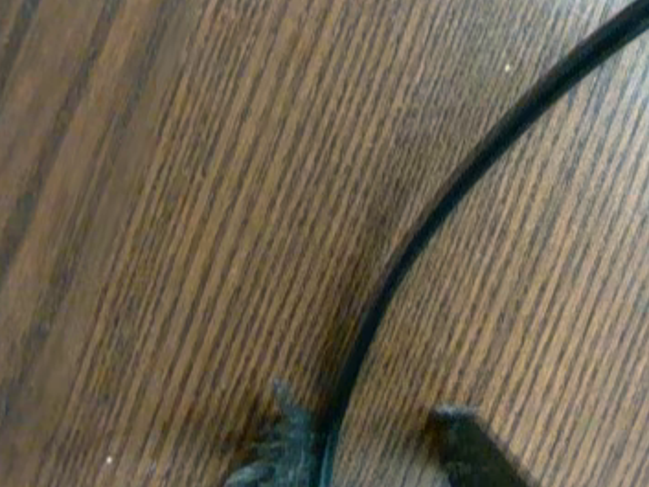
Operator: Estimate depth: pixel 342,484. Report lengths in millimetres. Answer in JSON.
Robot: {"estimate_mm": 101}
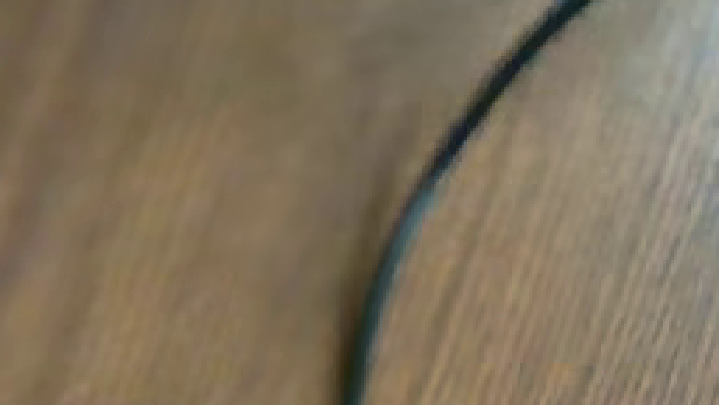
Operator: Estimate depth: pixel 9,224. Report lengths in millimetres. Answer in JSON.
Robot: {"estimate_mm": 152}
